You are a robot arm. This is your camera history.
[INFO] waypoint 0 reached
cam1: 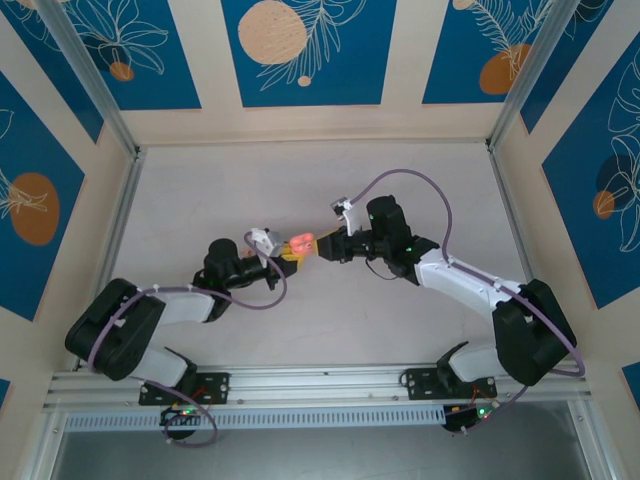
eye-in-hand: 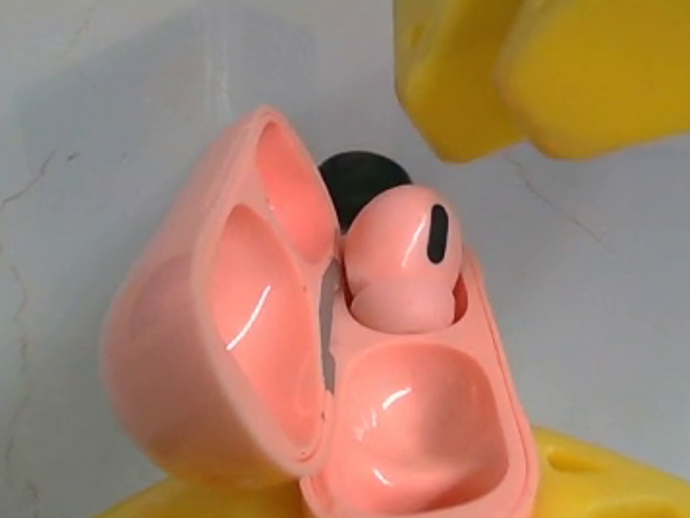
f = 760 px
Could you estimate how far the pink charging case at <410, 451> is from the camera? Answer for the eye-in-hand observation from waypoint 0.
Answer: About 3.1 inches.
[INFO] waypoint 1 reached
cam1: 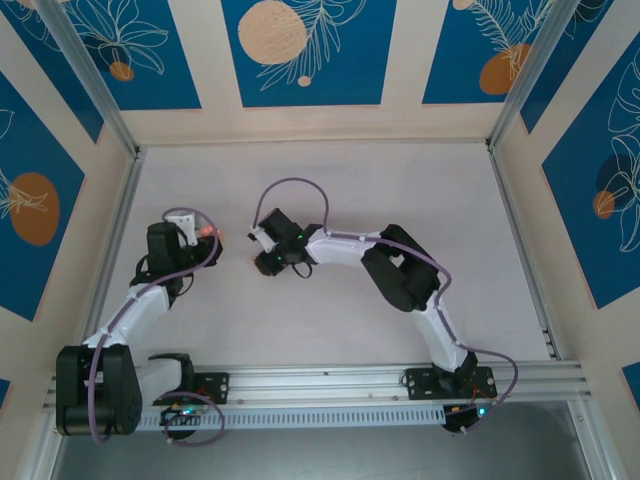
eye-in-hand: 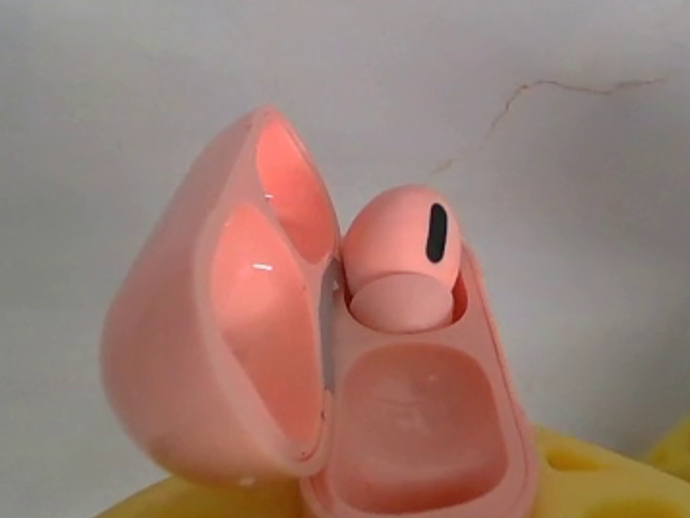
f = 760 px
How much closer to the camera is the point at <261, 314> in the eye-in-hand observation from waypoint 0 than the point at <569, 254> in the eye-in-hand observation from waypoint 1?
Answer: 6.6 inches.
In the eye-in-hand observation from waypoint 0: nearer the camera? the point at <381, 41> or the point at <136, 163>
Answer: The point at <136, 163>.
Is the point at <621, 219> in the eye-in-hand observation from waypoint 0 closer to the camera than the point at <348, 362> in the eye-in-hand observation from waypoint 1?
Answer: No.
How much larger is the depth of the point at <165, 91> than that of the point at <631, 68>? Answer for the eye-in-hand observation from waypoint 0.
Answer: About 14.8 inches.
